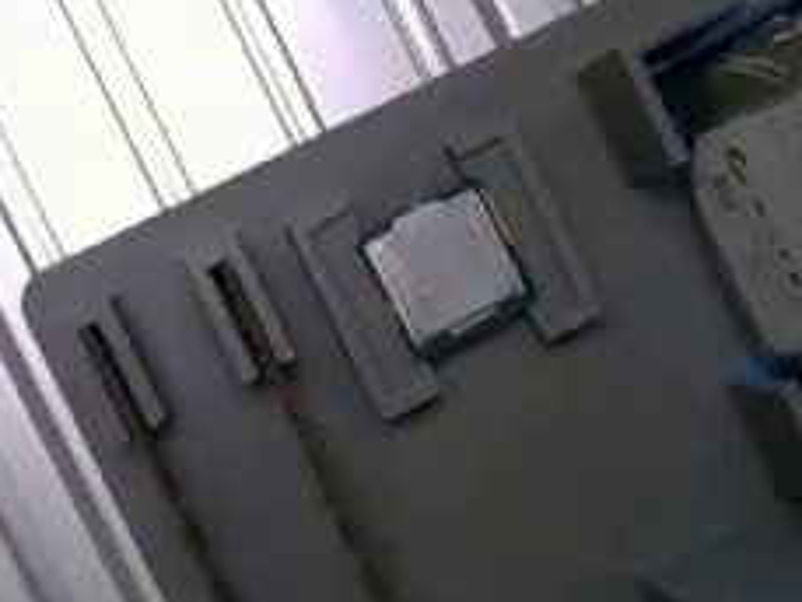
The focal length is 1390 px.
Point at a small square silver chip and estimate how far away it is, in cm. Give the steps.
Position in the image: (446, 274)
Endpoints: (416, 207), (475, 326)
Span in the image = sqrt((475 - 416)**2 + (326 - 207)**2) = 133 px
Physical span ~ 3.4 cm
Depth = focal length * physical span / span in the image = 1390 * 3.4 / 133 = 35.5 cm
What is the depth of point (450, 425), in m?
0.37
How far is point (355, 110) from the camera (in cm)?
37.2
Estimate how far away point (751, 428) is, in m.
0.36
